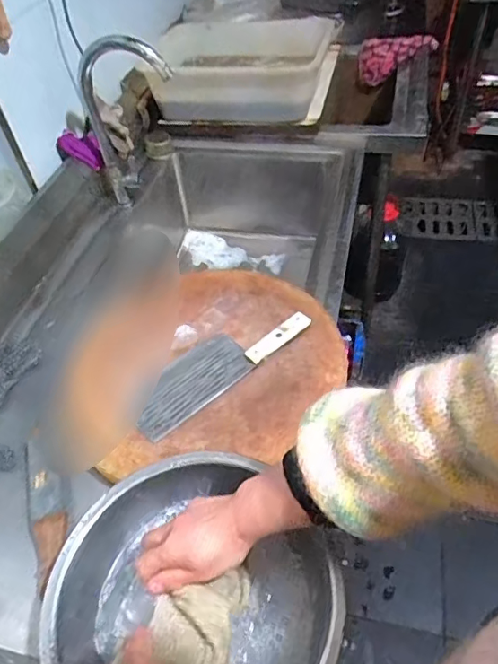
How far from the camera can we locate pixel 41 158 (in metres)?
1.00

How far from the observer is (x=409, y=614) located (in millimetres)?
1239

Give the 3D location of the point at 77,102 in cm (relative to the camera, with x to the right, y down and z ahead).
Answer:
(-36.6, -48.9, 107.7)

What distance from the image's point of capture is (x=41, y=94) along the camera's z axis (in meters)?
0.98

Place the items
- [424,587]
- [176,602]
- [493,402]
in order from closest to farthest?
[493,402]
[176,602]
[424,587]

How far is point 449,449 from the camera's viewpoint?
0.35 m

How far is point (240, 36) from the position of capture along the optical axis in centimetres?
133.6

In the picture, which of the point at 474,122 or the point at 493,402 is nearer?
the point at 493,402

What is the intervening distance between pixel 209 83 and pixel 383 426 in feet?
3.35

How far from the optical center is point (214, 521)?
0.49 m

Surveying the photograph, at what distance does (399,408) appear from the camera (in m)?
0.36

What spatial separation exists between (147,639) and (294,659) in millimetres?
174

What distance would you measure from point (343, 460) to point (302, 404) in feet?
0.97

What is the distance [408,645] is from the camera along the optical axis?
1205 mm

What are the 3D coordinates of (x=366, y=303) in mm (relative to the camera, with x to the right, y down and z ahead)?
(437, -105, 1876)

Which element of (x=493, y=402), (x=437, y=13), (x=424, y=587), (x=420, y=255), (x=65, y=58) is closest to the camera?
(x=493, y=402)

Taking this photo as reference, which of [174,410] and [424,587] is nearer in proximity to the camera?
[174,410]

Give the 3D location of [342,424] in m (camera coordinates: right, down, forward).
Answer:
(0.076, 0.076, 0.411)

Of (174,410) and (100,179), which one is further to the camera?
(100,179)

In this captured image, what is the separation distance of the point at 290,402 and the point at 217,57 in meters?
1.09

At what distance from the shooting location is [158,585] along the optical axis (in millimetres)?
496

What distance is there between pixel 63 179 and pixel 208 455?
718mm

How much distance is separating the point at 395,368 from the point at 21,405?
1338mm
